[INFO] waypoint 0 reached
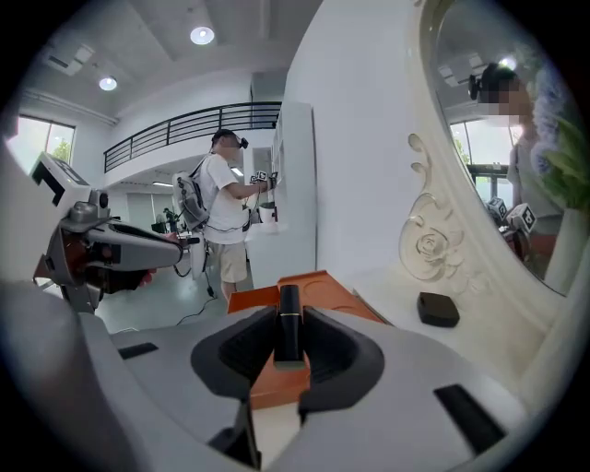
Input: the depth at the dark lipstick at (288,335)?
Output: Around 0.098 m.
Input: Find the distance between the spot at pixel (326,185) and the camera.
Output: Roughly 0.895 m.
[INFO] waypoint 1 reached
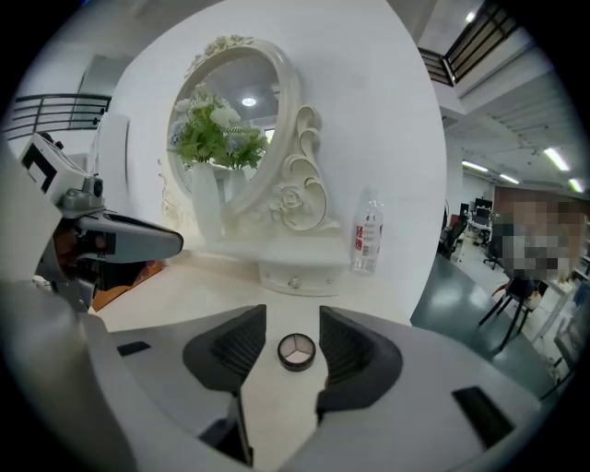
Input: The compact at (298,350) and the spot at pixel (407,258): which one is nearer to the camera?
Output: Should be the compact at (298,350).
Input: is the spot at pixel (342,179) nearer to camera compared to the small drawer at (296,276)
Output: no
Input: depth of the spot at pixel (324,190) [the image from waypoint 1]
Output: Depth: 0.308 m.
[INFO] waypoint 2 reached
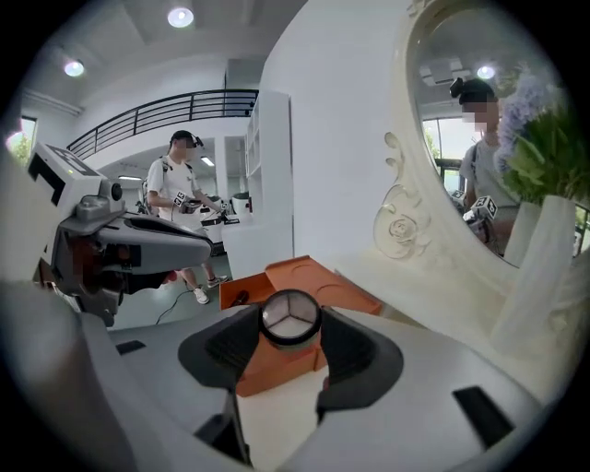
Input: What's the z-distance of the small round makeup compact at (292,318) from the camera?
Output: The camera is 0.096 m from the small round makeup compact at (292,318).
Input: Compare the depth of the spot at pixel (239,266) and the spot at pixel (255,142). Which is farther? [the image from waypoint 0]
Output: Looks like the spot at pixel (255,142).
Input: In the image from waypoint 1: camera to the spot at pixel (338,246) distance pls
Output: Approximately 0.294 m.
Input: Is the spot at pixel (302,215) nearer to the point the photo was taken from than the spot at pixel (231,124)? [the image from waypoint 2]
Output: yes
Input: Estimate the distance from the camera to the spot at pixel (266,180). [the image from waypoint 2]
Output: It's roughly 1.032 m from the lens.
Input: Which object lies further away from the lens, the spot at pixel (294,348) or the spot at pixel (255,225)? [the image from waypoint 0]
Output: The spot at pixel (255,225) is the more distant one.
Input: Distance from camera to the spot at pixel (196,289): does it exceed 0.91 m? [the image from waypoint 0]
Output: yes
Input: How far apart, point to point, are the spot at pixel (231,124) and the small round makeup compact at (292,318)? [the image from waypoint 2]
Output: 3.488 m
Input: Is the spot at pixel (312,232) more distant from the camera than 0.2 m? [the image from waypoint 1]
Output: yes
